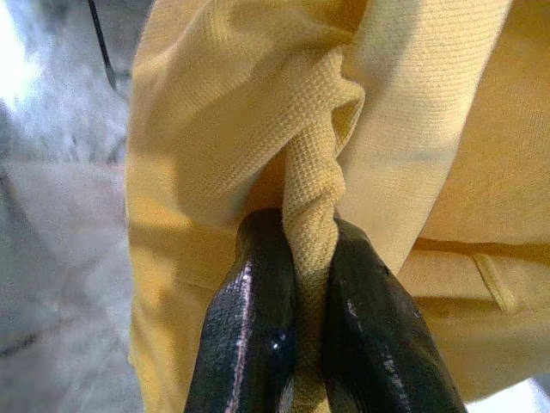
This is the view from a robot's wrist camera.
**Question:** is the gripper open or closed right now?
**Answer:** closed on some fabric

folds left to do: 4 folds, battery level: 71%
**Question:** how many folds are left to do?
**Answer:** there are 4 folds left to do.

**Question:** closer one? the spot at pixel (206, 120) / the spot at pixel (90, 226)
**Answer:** spot at pixel (206, 120)

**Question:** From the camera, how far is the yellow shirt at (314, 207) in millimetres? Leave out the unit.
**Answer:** 66

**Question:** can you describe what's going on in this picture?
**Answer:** two dark, shiny gripper fingers are pinching a fold of yellow textured fabric. the fabric fills most of the view, and a blurry grey surface shows on the left.

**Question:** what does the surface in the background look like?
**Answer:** mottled grey, like stone or tile

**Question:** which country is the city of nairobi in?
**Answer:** nairobi is in kenya.

